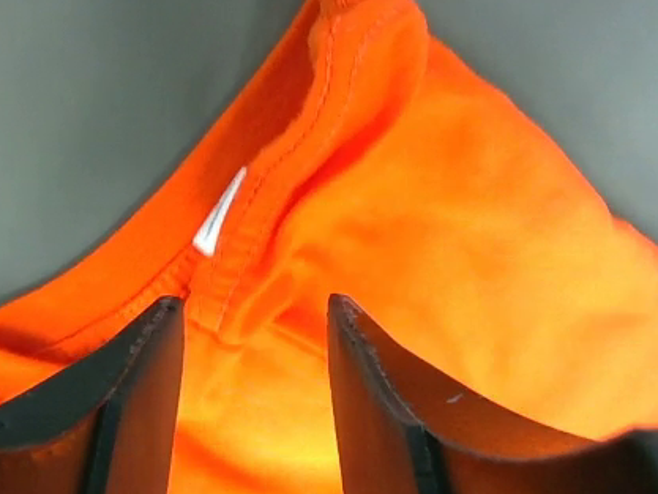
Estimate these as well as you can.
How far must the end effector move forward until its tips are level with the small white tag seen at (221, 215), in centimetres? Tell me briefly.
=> 3.5 centimeters.
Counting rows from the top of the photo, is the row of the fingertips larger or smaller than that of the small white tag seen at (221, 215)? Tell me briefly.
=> The row number is larger for the fingertips.
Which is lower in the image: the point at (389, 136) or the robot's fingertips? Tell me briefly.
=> The robot's fingertips are lower in the image.
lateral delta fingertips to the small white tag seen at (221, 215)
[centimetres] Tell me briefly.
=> Something like 0.9 centimeters left.
